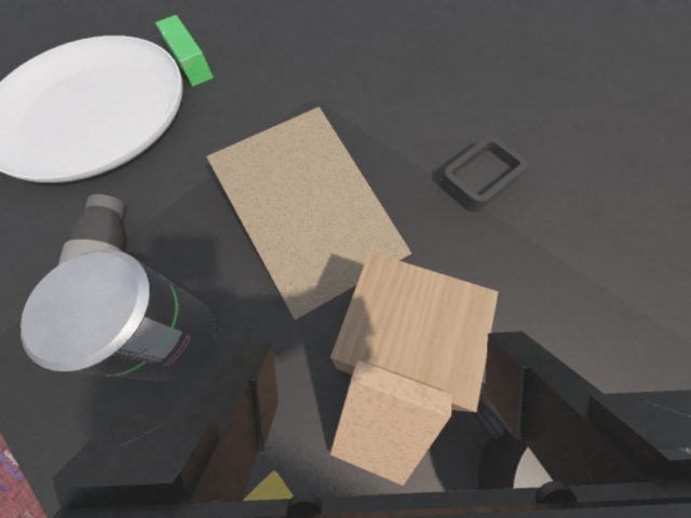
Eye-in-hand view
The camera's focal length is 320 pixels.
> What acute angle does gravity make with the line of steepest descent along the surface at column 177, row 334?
0 degrees
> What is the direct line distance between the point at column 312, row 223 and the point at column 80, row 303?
18.6 cm
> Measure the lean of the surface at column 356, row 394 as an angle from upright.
31 degrees
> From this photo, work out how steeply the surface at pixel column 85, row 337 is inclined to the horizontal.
0 degrees
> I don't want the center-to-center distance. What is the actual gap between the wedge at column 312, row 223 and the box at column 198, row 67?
16.5 cm
